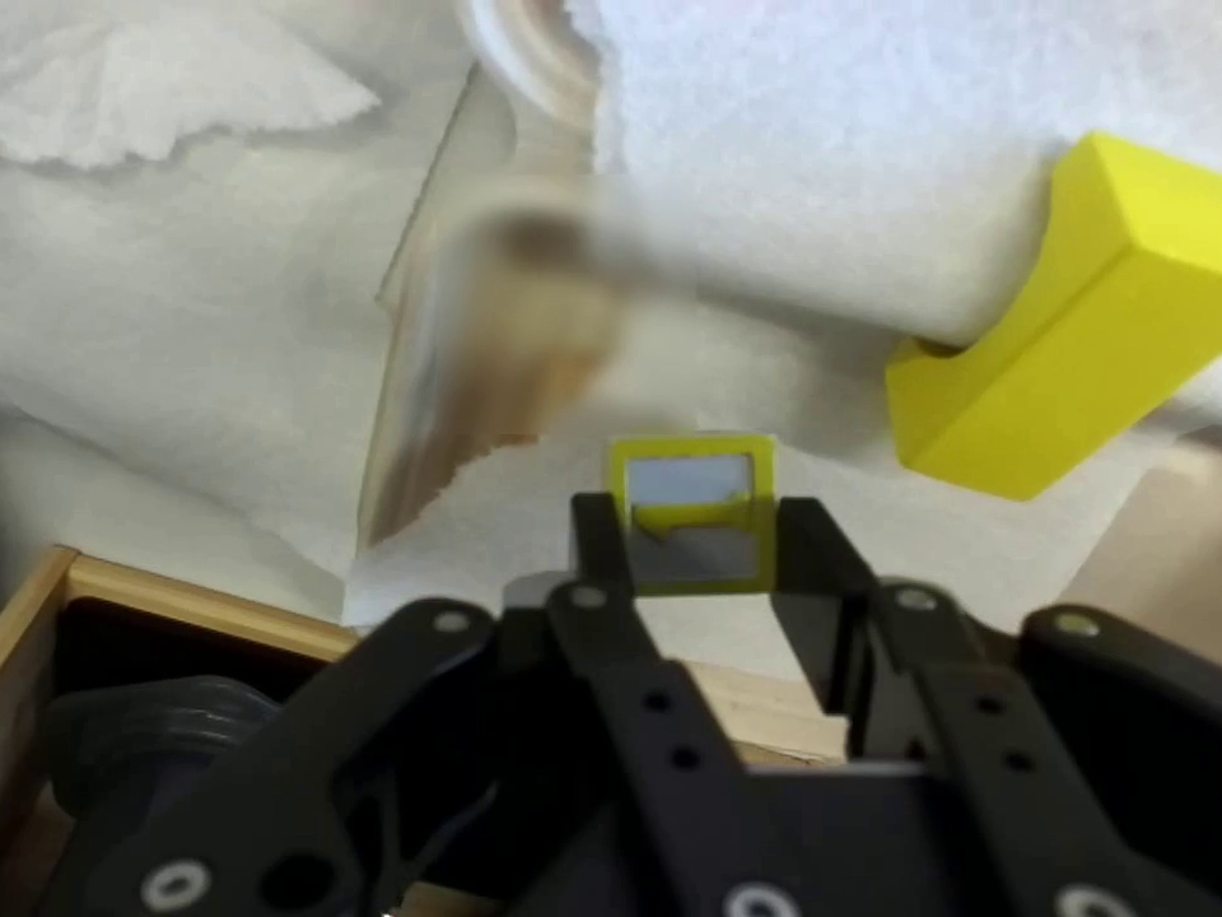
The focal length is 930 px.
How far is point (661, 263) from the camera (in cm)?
16.6
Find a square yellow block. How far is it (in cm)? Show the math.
Pixel: (693, 517)
Edge pixels: (690, 436), (695, 595)
Size in the image = √((695 - 690)² + (595 - 436)²) = 159 px
True size ≈ 2.9 cm
Distance = focal length · true size / size in the image = 930 · 2.9 / 159 = 17.0 cm
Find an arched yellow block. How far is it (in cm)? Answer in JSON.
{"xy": [1085, 336], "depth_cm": 15.0}
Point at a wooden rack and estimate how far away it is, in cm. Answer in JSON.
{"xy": [205, 610], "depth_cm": 27.6}
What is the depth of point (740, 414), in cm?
21.2
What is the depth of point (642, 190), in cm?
15.6
